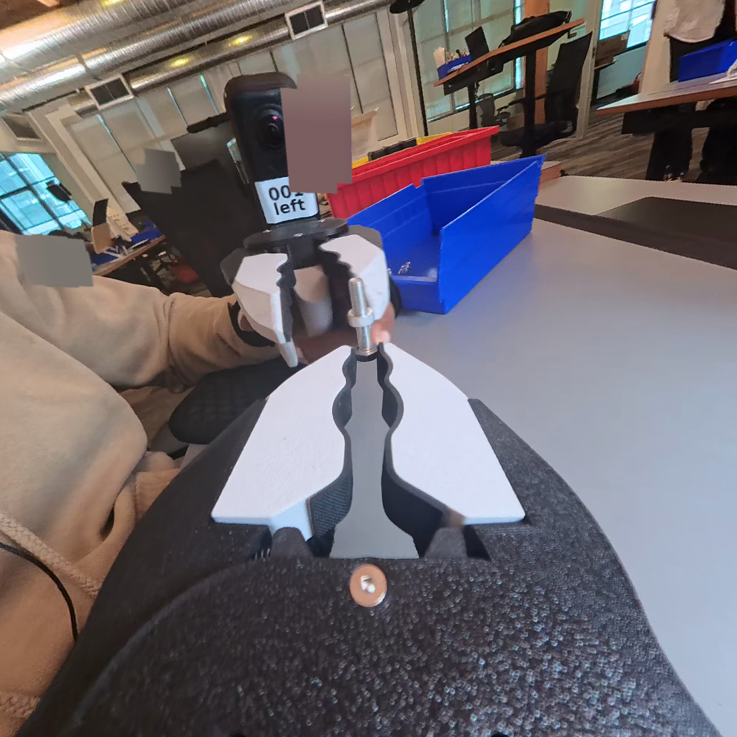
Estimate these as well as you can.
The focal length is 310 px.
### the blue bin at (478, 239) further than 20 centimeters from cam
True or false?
true

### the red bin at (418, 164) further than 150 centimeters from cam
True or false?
false

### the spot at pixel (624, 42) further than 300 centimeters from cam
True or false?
true

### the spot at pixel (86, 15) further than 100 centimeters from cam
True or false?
true

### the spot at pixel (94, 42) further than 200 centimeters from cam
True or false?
true

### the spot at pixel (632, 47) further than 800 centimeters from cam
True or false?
false

